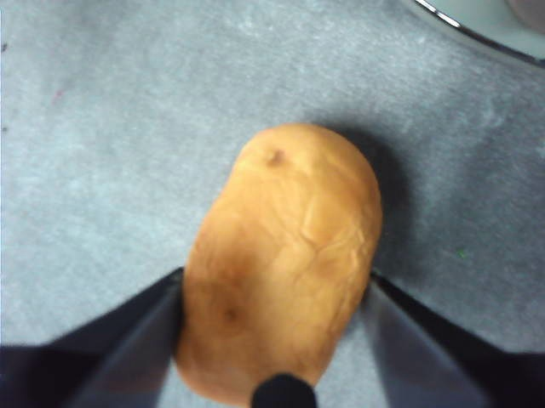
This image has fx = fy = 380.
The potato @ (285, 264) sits 0.098 m from the camera.
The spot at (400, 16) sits 0.147 m from the camera.
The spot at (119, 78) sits 0.175 m from the camera.
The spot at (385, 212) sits 0.146 m from the camera.
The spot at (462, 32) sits 0.136 m from the camera.
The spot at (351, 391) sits 0.146 m from the camera.
